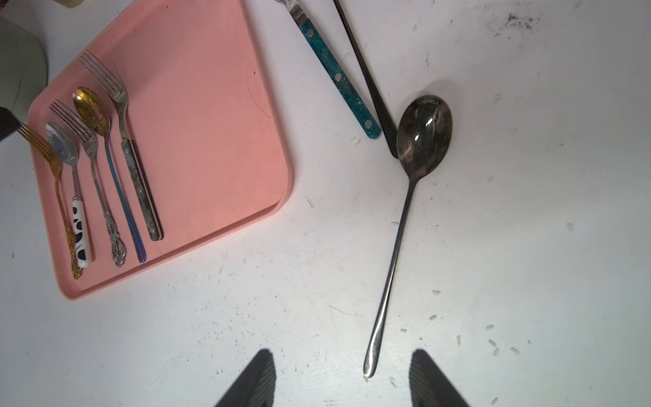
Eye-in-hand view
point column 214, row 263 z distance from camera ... 0.287m
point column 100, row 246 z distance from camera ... 0.360m
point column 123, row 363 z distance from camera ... 0.343m
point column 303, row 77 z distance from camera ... 0.247m
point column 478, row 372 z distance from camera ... 0.187m
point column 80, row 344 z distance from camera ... 0.379m
